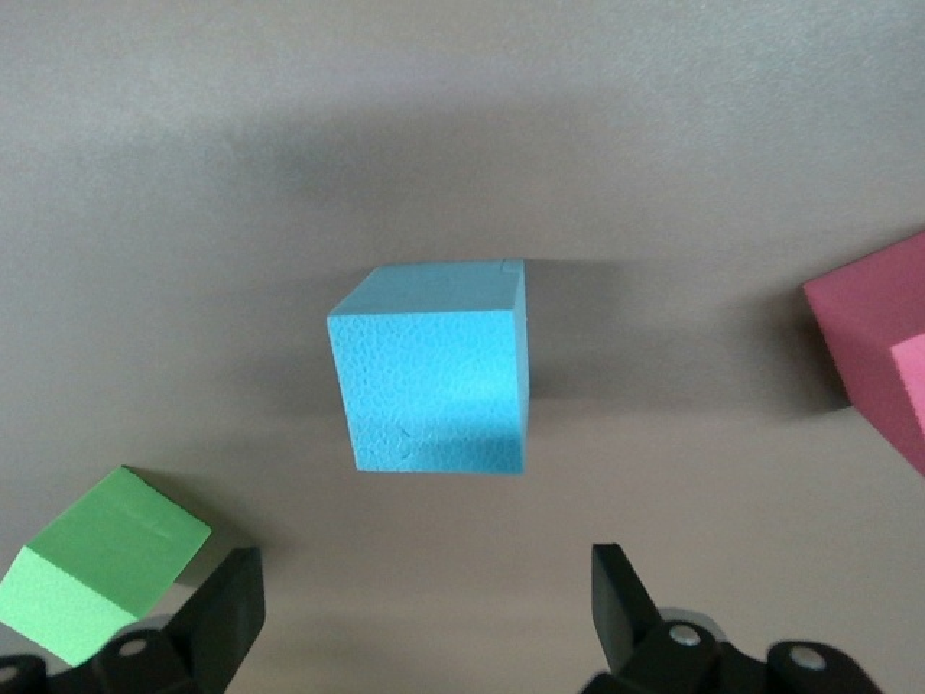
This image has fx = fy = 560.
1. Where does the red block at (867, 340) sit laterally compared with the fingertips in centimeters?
Right 13.2cm.
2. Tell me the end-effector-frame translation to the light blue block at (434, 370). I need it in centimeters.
Right 0.1cm, up 5.2cm, forward 1.4cm.
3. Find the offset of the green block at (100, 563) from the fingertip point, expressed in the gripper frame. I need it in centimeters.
Left 15.8cm, down 5.0cm, forward 9.0cm.
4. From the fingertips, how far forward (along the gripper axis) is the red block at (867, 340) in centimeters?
0.9cm.
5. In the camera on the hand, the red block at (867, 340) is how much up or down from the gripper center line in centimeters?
Up 6.2cm.
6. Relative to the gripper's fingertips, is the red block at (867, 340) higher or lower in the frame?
Higher.
